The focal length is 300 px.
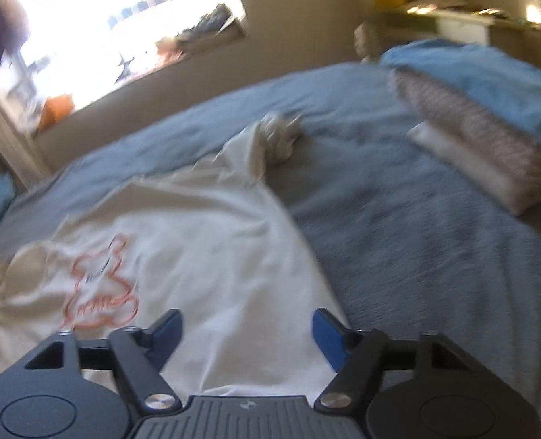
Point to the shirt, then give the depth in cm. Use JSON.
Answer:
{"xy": [211, 257], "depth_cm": 33.9}

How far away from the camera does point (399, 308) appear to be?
0.237 metres

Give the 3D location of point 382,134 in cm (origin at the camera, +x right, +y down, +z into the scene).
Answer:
(18.8, -14.3, 46.8)

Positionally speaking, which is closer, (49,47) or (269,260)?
(269,260)

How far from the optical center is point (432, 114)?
35.3 centimetres

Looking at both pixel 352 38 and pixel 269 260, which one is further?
pixel 352 38

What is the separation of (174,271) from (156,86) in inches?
56.58

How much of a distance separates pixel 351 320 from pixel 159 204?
34.8 cm

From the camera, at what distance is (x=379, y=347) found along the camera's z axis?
0.077 metres

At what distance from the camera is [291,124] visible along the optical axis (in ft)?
1.648

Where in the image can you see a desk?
(452, 19)

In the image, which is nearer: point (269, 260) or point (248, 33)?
point (269, 260)

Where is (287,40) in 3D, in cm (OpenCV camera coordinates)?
(10.8, -96.3, 140.9)

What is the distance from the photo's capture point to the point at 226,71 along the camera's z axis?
1457 mm

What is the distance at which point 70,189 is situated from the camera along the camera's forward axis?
71.6cm

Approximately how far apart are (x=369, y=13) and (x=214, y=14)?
0.937m

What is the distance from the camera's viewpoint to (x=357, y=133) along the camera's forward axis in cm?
49.0

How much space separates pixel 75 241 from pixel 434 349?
55.8 cm

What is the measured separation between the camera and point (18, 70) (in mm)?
1564
